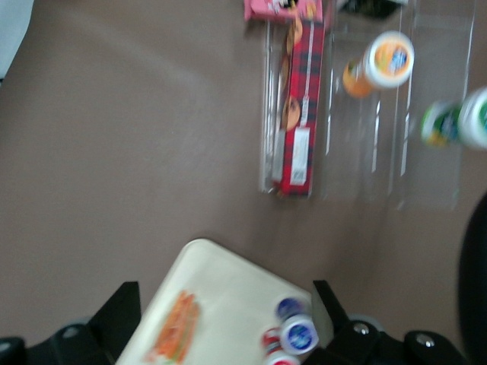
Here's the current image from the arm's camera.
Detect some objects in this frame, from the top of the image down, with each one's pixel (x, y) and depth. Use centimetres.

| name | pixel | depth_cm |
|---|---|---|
| red plaid cookie box | [304, 41] | 38.3 |
| orange bottle with white cap | [387, 63] | 33.3 |
| green bottle with white cap | [444, 123] | 32.3 |
| clear plastic tray | [374, 150] | 51.5 |
| white tray | [237, 299] | 52.6 |
| blue bottle with white cap | [298, 336] | 45.2 |

